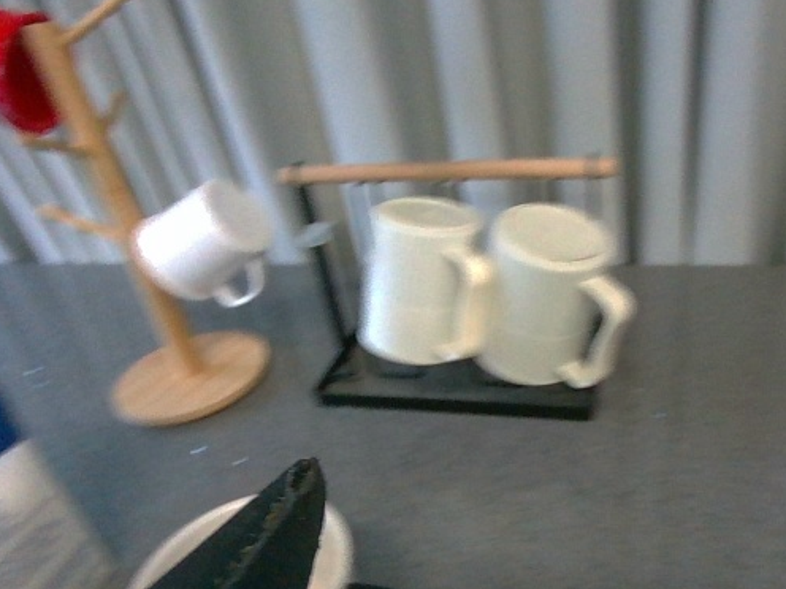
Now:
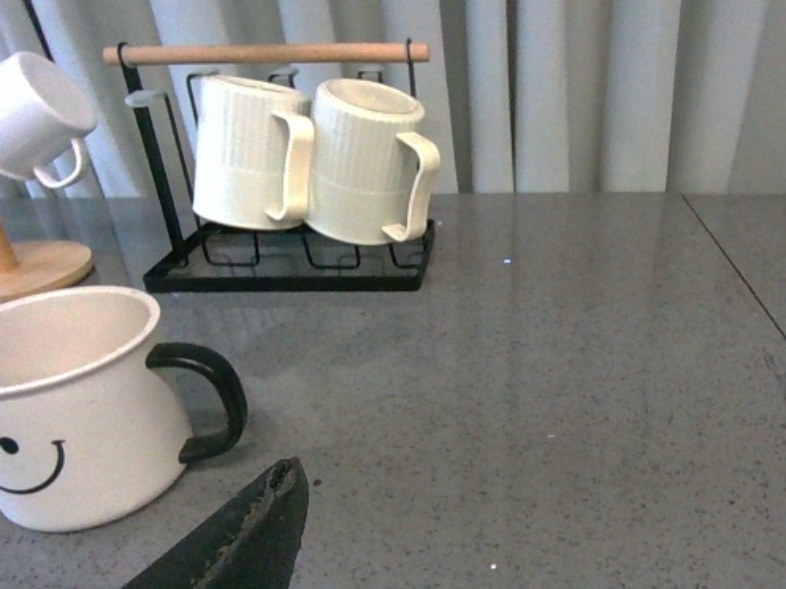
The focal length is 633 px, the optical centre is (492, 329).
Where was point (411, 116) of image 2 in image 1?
[594, 261]
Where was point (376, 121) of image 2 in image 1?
[557, 271]
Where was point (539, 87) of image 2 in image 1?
[723, 156]
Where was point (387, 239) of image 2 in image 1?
[561, 379]
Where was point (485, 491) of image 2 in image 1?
out of view
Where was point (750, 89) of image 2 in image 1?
out of view
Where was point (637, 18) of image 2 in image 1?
out of view
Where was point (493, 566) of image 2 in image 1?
out of view
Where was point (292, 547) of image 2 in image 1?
on the gripper
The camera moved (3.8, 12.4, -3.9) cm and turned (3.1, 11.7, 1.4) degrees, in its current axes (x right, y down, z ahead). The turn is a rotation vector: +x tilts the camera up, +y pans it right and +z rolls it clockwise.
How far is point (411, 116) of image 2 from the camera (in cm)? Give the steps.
In image 1: (594, 261)
Lens distortion: small
Without the rotation = (594, 261) rotated by (-3.1, -11.7, -1.4) degrees = (462, 295)
Disparity in y = 295 - 116 = 179 px
Pixels from centre = 295 - 329 = -34 px
Depth = (focal length × move down - pixels from centre × move ahead) / disparity = (633 × 12.4 - (-34) × (-3.9)) / 179 = (7849.2 - 132.6) / 179 = 7716.6 / 179 = 43.1 cm
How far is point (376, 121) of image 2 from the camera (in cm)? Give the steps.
In image 1: (557, 271)
Lens distortion: small
Without the rotation = (557, 271) rotated by (-3.1, -11.7, -1.4) degrees = (426, 306)
Disparity in y = 306 - 121 = 185 px
Pixels from centre = 306 - 329 = -23 px
Depth = (focal length × move down - pixels from centre × move ahead) / disparity = (633 × 12.4 - (-23) × (-3.9)) / 185 = (7849.2 - 89.7) / 185 = 7759.5 / 185 = 41.9 cm
